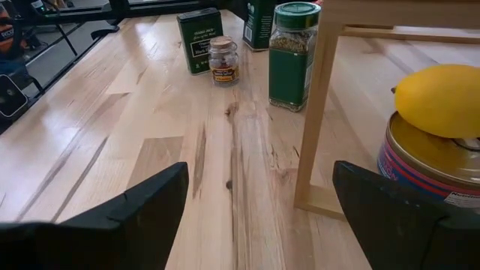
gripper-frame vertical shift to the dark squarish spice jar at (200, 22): up by 8.3 cm
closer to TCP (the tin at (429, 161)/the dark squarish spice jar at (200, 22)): the tin
